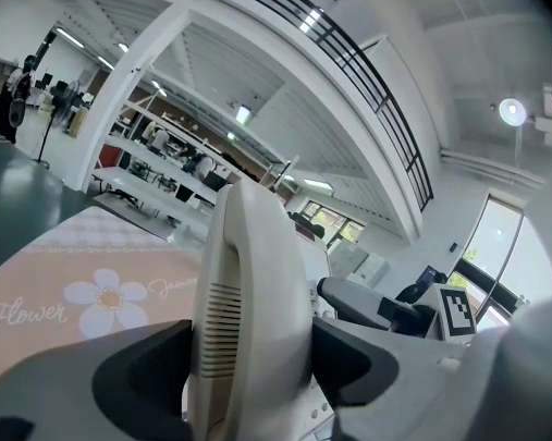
Which of these is closer to the viewer: the surface at (133,166) or the surface at (266,124)?
surface at (133,166)
What distance is the surface at (161,264) from the camera at, in meters? Number only.
0.41
The surface at (394,197) — depth, in meters? Number only.
2.50
So how far away from us is the surface at (112,193) in this picture, in meters? Number only.
1.75
Tell me how far into the scene the surface at (334,250) sits, measured from the camera. Use meters. Number only.
4.09
Guess how far the surface at (344,159) is from the lens. Use meters. Number only.
2.96
